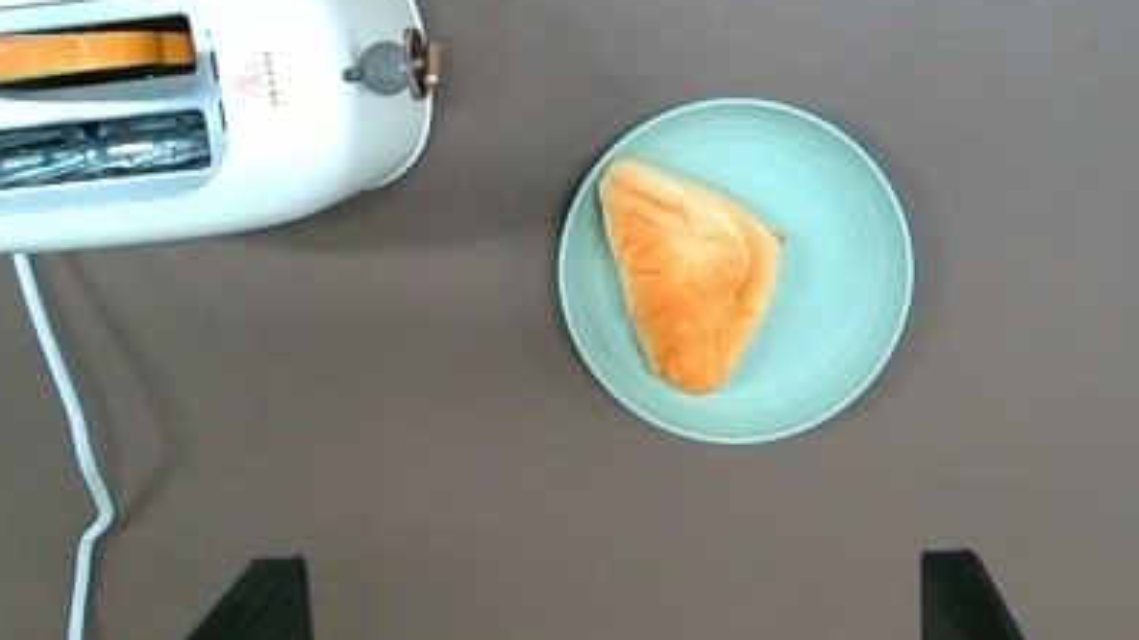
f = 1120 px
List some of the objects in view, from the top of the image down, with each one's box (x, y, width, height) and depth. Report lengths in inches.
1. turquoise plate: [559, 98, 355, 346]; 25.4 in
2. orange bread slice: [600, 159, 181, 236]; 23.6 in

